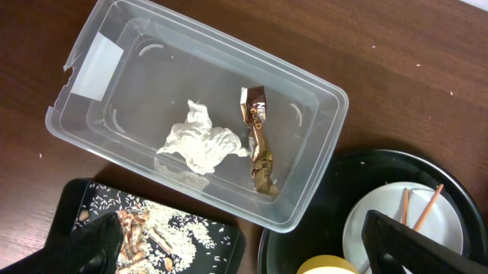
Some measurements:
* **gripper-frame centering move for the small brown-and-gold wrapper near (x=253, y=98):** Right by 1 cm, then down by 3 cm.
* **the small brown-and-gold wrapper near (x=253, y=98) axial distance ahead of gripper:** 26 cm.
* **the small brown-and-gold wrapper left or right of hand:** Right.
